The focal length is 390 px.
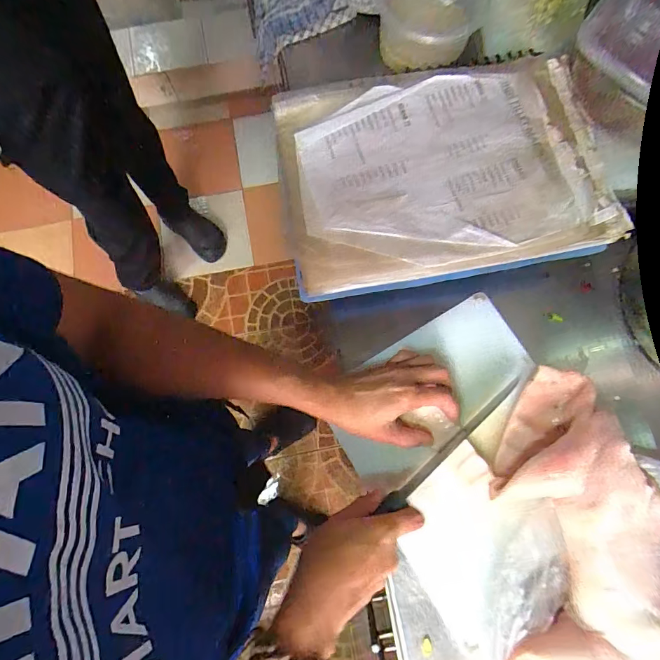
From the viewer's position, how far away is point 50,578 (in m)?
0.155

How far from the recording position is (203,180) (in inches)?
53.10

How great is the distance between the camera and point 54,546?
0.522ft

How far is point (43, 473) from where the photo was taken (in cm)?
16.1

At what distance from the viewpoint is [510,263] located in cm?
39.0

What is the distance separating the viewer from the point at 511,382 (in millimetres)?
404

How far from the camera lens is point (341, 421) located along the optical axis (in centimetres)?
35.1

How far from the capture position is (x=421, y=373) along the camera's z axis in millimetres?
366

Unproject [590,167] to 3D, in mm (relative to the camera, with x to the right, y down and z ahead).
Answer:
(260, -162, 394)

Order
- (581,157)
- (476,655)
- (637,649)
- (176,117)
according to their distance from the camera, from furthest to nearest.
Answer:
(176,117)
(581,157)
(476,655)
(637,649)

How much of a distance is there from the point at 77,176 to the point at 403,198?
2.157 feet

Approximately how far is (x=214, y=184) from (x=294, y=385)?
1210 mm

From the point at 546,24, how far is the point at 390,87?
0.213m

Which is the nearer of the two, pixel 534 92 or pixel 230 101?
pixel 534 92

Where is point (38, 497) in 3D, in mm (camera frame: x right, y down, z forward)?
(-116, 67, 157)

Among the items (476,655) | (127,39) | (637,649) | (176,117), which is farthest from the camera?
(176,117)

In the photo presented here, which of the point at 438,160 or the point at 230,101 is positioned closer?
the point at 438,160

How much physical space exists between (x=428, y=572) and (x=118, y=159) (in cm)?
99.6

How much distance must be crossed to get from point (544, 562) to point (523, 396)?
14.8cm

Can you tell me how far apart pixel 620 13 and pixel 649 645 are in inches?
20.64

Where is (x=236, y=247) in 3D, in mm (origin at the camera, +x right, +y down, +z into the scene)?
(-317, -279, 1340)

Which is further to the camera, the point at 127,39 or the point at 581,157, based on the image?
the point at 127,39

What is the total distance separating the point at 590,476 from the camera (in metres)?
0.330
